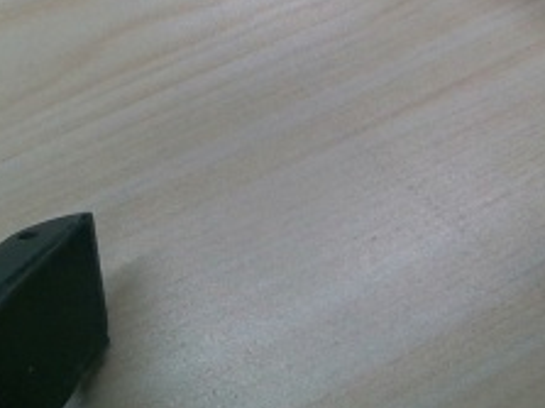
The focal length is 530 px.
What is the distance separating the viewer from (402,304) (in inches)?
3.94

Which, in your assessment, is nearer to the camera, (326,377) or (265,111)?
(326,377)

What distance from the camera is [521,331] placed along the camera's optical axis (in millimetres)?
96

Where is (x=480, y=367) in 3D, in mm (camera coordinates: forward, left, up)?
(94, -38, -30)

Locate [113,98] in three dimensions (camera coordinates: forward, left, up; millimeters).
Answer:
(125, 37, 24)

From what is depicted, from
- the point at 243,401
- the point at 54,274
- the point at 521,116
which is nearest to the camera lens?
the point at 54,274

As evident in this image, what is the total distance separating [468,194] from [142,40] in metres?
0.086

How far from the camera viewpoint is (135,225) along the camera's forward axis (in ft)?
0.362

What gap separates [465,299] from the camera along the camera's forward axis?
9.9 centimetres

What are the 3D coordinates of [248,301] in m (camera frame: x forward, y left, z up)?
(0.102, 0.005, -0.019)

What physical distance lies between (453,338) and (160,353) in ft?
0.178

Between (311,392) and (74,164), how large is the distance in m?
0.069

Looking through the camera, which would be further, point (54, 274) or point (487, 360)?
point (487, 360)

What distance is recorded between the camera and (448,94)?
0.396 feet

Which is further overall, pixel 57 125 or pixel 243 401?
pixel 57 125

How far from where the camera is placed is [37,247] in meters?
0.074

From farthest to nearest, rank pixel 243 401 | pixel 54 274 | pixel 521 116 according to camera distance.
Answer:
pixel 521 116
pixel 243 401
pixel 54 274

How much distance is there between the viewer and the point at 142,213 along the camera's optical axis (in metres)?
0.112

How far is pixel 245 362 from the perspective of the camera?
9.7cm

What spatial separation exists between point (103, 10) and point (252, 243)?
7.6 cm

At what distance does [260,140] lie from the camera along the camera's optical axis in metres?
0.118

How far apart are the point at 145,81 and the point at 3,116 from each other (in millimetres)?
33

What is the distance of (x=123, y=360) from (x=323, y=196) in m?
0.050
